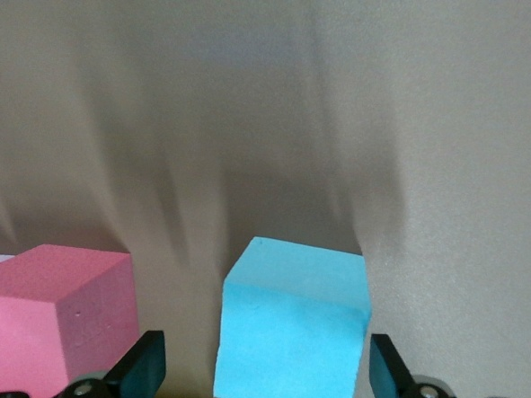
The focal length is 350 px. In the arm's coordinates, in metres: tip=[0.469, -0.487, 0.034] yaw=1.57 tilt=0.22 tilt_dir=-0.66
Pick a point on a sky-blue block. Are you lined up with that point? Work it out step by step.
Sky-blue block: at (293, 336)
Where the gripper would land: (268, 351)
Offset right in the image: about 0.015 m
Offset up in the image: about 0.021 m
Image right, in the arm's axes = (cos(yaw), sin(yaw)) = (cos(1.57), sin(1.57)) = (0.001, 1.000)
Image up, in the arm's axes = (-sin(yaw), cos(yaw)) = (-1.000, 0.001)
Move = offset right * image right + offset up * image up = 0.015 * (0.001, 1.000) + 0.021 * (-1.000, 0.001) = (-0.021, 0.015) m
Goal = tip + move = (0.469, -0.487) + (-0.021, 0.015) = (0.448, -0.472) m
Distance to move = sqrt((-0.021)^2 + 0.015^2) = 0.026 m
Lined up (within 0.02 m)? 0.026 >= 0.02, so no
